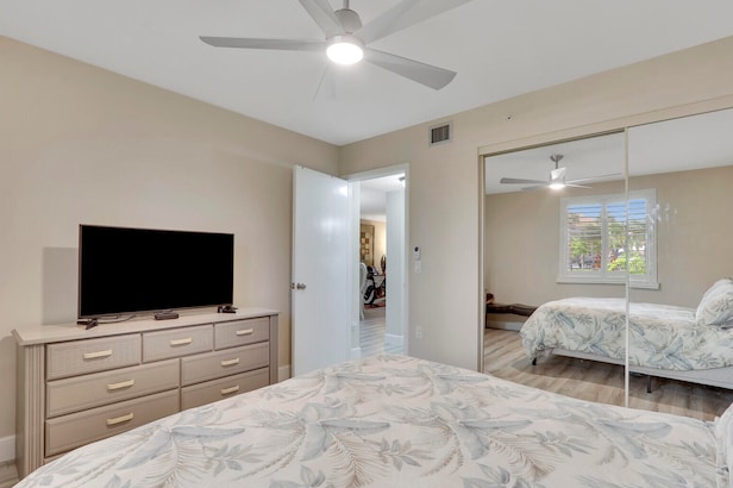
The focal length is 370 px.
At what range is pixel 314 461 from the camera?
107 centimetres

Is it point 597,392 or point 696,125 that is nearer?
point 696,125

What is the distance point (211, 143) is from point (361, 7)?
6.30 feet

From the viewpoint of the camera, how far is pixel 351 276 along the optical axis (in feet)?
14.6

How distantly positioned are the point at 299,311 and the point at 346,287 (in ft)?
2.50

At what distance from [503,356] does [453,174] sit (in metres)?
1.73

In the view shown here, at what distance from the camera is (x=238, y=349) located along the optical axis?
9.50ft

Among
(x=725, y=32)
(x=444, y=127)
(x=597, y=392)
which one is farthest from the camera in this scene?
(x=444, y=127)

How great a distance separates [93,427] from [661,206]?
12.7 feet

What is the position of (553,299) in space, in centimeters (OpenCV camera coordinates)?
(161, 47, 320)

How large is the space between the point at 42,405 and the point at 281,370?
1.99 metres

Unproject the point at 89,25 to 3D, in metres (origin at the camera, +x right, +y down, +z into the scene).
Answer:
(-1.63, -1.28, 2.16)

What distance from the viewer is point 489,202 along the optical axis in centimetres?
343

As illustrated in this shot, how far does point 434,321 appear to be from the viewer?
356 centimetres

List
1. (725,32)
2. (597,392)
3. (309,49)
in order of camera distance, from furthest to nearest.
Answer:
1. (597,392)
2. (725,32)
3. (309,49)

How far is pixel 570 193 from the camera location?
10.2ft

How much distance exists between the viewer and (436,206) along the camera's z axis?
11.8 ft

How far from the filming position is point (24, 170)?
7.70ft

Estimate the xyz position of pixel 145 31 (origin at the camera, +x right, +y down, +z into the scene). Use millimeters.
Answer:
(-1329, -1279, 2211)

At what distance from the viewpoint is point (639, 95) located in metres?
2.54

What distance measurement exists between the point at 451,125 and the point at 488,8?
1525 millimetres

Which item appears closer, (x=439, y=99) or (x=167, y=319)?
(x=167, y=319)

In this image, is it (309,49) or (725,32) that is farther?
(725,32)
